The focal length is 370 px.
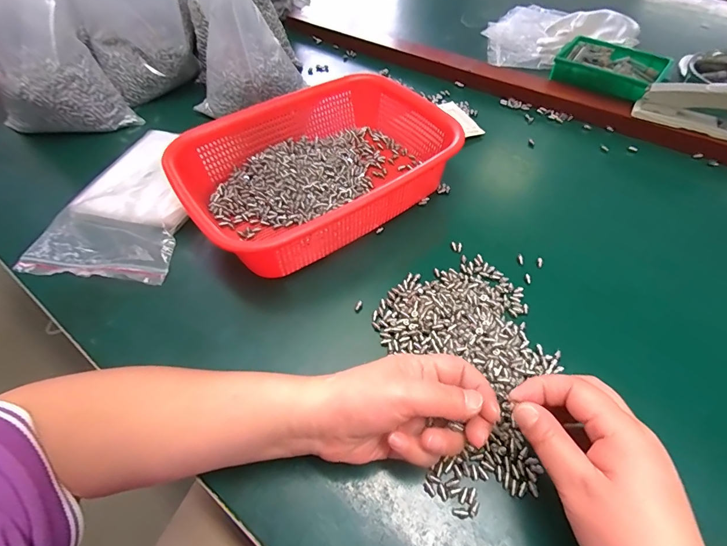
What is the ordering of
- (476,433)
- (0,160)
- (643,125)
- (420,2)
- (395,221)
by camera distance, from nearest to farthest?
(476,433) → (395,221) → (643,125) → (0,160) → (420,2)

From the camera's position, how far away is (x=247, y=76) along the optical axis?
482 mm

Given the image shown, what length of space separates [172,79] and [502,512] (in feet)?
2.25

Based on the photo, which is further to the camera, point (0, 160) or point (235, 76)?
point (0, 160)

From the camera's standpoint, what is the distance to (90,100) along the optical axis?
508 mm

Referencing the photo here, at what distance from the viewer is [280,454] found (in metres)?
0.25

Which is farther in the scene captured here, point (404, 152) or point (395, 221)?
point (404, 152)

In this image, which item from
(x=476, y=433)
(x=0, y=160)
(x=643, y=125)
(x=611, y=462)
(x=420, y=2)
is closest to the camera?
(x=611, y=462)

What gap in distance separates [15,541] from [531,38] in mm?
853

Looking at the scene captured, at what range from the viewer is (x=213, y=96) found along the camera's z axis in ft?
1.73

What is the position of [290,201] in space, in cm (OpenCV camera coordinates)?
(-8.1, -8.2, 42.3)

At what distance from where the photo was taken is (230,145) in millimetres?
441

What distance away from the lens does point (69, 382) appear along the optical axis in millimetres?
278

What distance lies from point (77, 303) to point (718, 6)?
122.6 cm

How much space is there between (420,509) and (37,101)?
2.101 feet

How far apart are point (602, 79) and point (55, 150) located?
804mm

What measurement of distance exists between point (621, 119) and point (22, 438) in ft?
2.25

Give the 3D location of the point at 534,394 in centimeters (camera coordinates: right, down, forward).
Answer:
(10.9, 7.6, 23.4)

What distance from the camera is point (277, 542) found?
0.26 metres

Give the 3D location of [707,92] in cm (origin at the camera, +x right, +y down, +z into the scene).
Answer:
(41.8, -21.9, 41.8)

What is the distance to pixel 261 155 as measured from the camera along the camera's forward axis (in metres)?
0.46

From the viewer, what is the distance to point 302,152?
0.47 metres

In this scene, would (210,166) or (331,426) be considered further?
(210,166)
